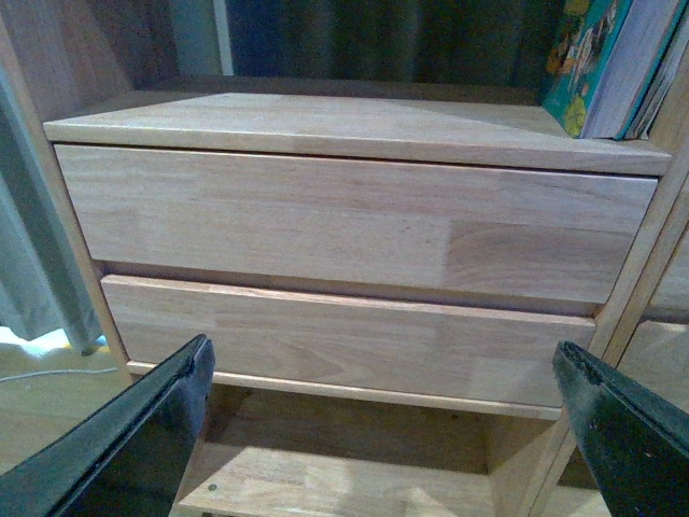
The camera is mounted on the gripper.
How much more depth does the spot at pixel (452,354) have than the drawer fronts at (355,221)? Around 7.5 centimeters, I think.
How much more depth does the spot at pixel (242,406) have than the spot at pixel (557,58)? Around 46.6 centimeters, I think.
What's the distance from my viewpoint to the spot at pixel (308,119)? Maybe 42.2 centimeters.
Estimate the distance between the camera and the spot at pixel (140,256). Its depth is about 46.7 centimeters.
